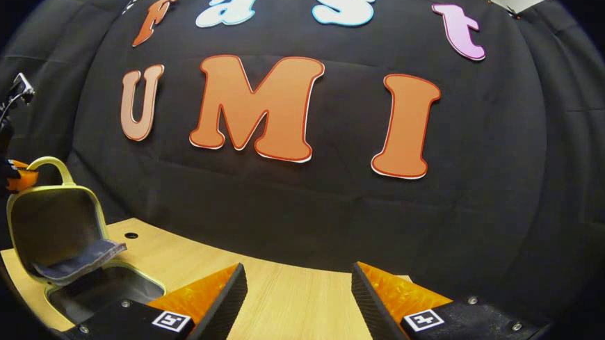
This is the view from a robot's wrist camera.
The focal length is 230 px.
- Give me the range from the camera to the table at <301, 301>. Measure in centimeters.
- 50cm
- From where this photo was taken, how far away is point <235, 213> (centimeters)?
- 66cm
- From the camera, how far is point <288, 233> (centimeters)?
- 64cm
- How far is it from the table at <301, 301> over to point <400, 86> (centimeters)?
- 70cm
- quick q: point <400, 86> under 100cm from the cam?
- yes
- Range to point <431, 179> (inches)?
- 22in
